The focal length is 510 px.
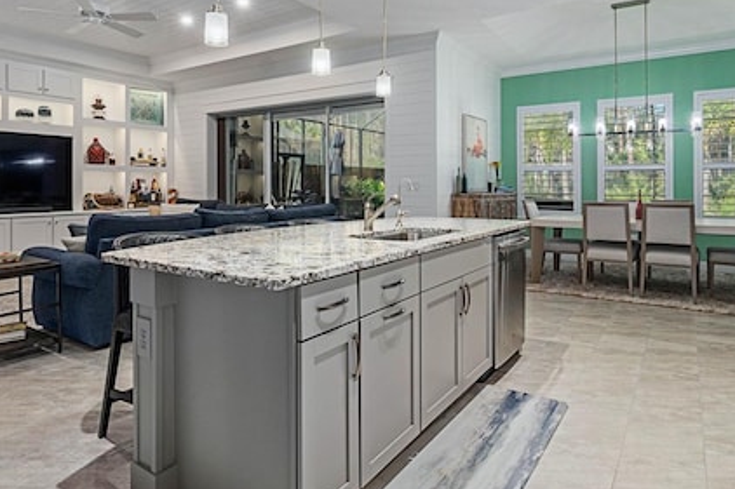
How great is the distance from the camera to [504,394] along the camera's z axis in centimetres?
305

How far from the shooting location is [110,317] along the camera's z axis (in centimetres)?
377

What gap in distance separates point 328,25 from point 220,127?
3.38 m

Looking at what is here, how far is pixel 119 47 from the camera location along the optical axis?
7287 mm

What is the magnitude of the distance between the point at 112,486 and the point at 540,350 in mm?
2817

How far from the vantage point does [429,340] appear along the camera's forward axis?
2421mm

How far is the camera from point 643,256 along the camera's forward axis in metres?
5.25

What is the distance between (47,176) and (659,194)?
8.41m

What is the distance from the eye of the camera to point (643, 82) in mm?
6848

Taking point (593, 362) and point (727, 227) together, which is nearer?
point (593, 362)

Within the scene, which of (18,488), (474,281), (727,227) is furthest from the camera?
(727,227)

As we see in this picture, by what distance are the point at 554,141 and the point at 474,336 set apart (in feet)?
18.0

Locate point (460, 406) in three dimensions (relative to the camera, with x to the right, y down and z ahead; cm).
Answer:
(51, 87, 289)

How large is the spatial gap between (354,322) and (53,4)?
19.0ft

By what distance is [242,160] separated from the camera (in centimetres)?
814

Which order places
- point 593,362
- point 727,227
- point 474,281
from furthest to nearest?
point 727,227 → point 593,362 → point 474,281

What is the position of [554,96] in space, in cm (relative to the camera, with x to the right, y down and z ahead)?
(278, -222, 743)

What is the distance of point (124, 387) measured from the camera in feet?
10.1

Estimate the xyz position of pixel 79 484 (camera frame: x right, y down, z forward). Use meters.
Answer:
(-1.16, 0.95, 2.13)

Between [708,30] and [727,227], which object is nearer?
[727,227]

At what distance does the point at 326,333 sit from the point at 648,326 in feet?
11.8

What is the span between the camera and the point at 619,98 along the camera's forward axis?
7.01m

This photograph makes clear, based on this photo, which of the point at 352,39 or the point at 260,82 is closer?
the point at 352,39
